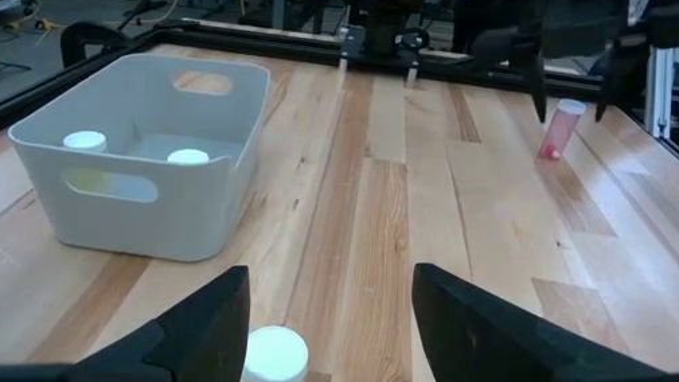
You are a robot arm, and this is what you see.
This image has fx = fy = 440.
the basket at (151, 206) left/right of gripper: left
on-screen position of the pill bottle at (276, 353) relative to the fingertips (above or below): below
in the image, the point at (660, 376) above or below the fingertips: below
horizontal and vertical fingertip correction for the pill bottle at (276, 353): left by 19 millimeters and down by 64 millimeters
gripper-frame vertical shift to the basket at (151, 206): down by 36 millimeters
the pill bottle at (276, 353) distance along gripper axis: 55 millimeters
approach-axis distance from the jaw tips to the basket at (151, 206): 160 millimeters
